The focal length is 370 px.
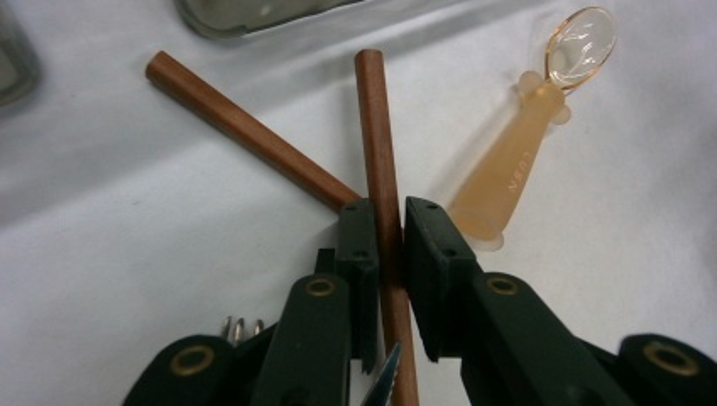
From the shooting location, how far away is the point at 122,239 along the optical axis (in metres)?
0.089

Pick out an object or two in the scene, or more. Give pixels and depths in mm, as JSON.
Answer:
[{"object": "amber translucent spoon", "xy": [523, 144], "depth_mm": 133}]

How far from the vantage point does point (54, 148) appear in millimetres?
86

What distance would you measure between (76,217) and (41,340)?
27 mm

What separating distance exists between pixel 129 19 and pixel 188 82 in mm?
23

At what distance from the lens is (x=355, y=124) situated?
121mm

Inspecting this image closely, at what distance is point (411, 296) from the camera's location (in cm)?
8.9

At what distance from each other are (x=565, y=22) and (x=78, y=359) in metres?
0.224

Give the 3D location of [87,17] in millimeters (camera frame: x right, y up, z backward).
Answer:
(-69, 47, -93)

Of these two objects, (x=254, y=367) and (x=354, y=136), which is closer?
(x=254, y=367)

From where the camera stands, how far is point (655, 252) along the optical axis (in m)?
0.183

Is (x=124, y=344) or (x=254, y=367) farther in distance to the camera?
(x=124, y=344)

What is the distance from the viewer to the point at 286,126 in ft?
0.364

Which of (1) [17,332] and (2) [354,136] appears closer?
(1) [17,332]

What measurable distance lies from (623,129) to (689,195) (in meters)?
0.063

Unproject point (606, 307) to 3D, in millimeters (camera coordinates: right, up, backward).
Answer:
(109, -46, -160)

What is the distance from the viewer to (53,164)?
8.5 cm

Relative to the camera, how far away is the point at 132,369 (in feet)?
0.280
